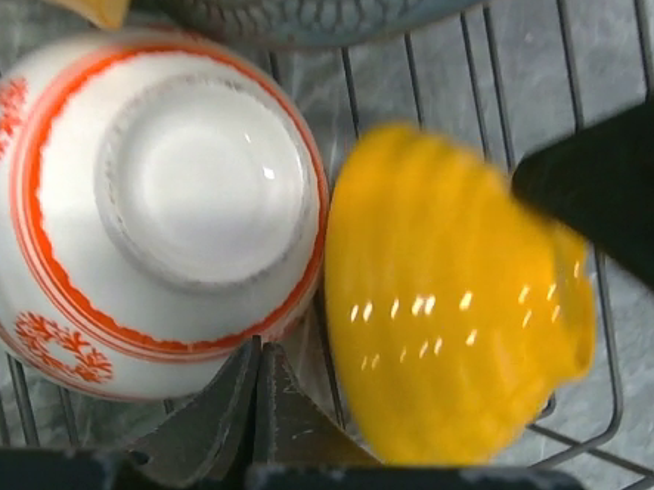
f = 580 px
**Please tell me the depth of the spot at (541, 474) as seen from the camera.
A. 2.0 inches
B. 2.9 inches
C. 4.3 inches
D. 1.3 inches**
D

**Could you estimate how far the spot at (617, 371) is from the camera?
A. 12.5 inches
B. 6.5 inches**
A

**Distance from camera to the spot at (554, 67) minus distance to the spot at (47, 71): what is it?
A. 6.9 inches
B. 4.1 inches
C. 11.6 inches**
A

**I need the actual distance from the spot at (554, 67) to the spot at (486, 425), not the on-screen one.
A. 5.4 inches
B. 8.5 inches**
B

**Is the spot at (346, 447) more in the foreground than the spot at (486, 425)?
A. No
B. Yes**
B

